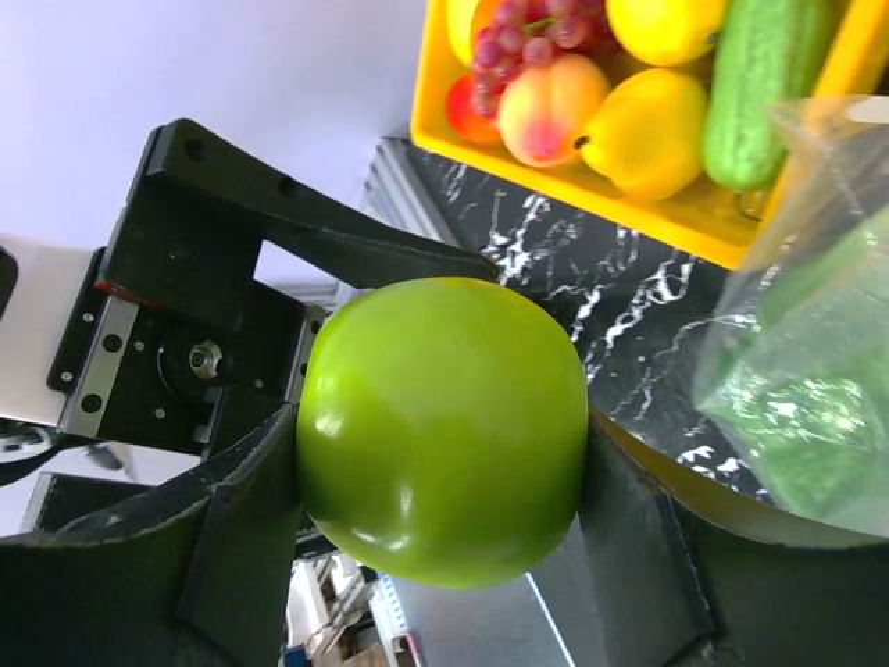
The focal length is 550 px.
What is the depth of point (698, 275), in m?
0.357
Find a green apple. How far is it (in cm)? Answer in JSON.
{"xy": [442, 423], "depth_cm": 11.1}
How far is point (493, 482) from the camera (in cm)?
11.0
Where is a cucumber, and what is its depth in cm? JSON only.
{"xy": [773, 47], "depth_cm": 26.2}
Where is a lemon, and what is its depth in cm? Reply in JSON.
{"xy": [668, 34], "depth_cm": 29.8}
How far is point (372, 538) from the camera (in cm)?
11.5
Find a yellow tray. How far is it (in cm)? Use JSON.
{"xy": [699, 221], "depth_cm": 30.9}
